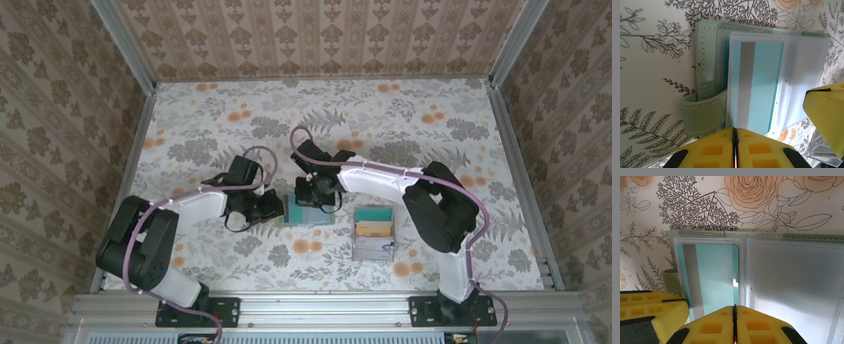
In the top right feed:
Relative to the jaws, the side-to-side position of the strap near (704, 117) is 2 centimetres to the left.
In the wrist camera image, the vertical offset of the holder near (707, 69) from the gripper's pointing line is 4 centimetres up.
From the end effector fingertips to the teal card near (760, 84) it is 4 centimetres.
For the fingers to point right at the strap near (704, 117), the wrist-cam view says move up.
